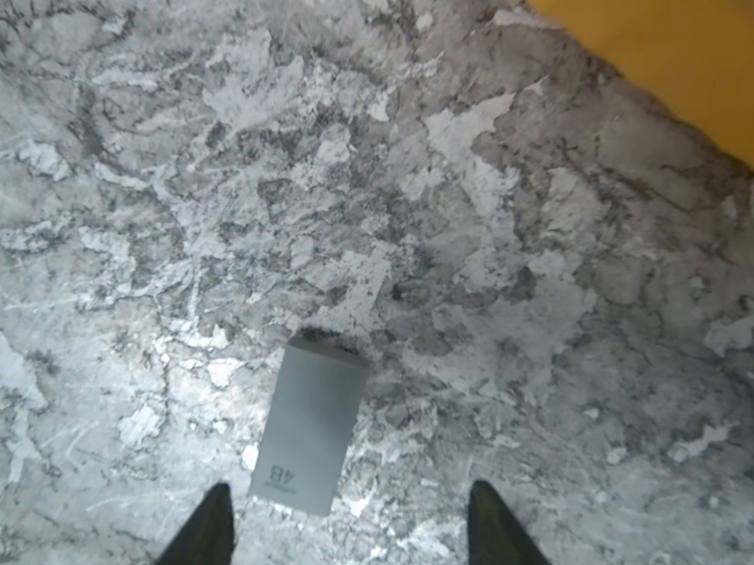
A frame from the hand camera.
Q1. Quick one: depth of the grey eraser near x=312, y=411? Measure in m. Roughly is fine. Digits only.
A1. 0.13

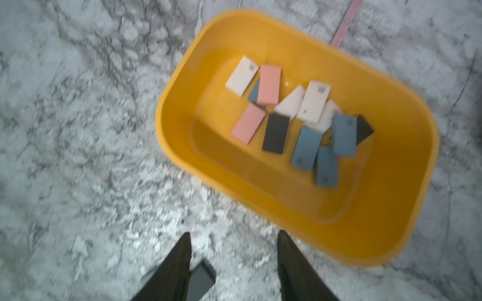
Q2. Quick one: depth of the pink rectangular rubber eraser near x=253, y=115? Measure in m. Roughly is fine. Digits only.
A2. 0.21

